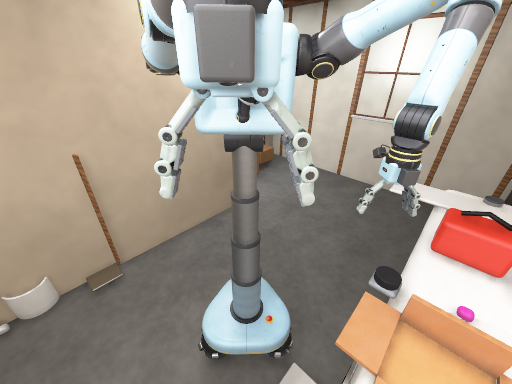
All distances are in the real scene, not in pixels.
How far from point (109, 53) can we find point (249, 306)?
5.632 ft

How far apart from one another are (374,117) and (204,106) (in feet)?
9.579

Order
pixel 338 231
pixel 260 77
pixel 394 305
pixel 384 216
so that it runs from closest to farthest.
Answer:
pixel 260 77 < pixel 394 305 < pixel 338 231 < pixel 384 216

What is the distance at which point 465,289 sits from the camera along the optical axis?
65.5cm

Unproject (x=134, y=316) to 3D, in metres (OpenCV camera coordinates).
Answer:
(-0.836, 0.856, 1.537)

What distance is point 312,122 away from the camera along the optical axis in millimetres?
3580

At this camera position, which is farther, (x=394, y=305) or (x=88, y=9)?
(x=88, y=9)

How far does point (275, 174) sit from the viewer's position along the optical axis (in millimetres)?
3563

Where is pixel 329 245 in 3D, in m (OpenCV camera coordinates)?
(0.713, 0.519, 2.169)

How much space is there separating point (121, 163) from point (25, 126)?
0.524m

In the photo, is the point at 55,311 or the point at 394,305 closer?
the point at 394,305

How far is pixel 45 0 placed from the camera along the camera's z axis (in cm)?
112.5

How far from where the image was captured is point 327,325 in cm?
150.0

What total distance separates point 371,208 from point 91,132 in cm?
286.3

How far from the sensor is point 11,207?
1300 mm

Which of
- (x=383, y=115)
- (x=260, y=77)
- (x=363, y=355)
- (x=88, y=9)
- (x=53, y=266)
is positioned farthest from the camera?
(x=383, y=115)

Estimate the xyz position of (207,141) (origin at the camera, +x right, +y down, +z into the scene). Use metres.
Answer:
(-0.463, -0.482, 2.134)

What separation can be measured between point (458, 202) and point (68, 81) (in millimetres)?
2153

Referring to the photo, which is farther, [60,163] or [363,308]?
[60,163]

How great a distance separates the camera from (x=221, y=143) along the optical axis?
89.25 inches

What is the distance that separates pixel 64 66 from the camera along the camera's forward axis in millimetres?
1256

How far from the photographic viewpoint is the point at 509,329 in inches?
21.88

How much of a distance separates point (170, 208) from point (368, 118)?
8.899ft
